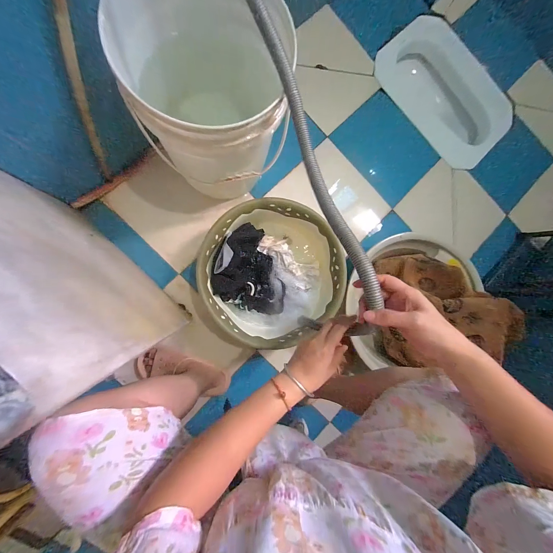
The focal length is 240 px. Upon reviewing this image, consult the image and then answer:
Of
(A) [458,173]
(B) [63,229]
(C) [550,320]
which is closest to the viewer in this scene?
(B) [63,229]

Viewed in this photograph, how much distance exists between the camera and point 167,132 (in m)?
0.412

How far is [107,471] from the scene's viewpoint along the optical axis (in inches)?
10.53

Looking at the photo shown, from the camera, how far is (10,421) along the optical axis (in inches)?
5.10

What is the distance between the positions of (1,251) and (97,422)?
0.222m

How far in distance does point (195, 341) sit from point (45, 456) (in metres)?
0.450

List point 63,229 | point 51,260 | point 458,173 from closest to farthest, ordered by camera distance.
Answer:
point 51,260 < point 63,229 < point 458,173

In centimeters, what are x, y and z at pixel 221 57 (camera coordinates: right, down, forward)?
(-14.5, -57.9, 62.7)

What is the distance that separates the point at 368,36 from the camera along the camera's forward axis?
946mm

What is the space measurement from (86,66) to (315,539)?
2.739 feet

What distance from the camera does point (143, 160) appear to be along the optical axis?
0.669m

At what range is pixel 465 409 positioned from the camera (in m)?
0.317

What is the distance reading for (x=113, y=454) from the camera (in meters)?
0.275

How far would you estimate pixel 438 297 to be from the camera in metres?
0.704

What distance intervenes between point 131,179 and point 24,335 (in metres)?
0.601

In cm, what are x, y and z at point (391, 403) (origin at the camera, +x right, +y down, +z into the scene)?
(18.6, 20.6, 38.4)

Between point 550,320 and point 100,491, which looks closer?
point 100,491

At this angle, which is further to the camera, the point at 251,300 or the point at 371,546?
the point at 251,300

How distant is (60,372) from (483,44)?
154.2 cm

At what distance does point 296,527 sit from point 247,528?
4.6 cm

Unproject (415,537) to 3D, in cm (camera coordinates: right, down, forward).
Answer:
(14.2, 26.6, 24.2)

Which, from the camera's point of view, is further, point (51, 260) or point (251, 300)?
point (251, 300)

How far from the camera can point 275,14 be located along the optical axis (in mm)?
391
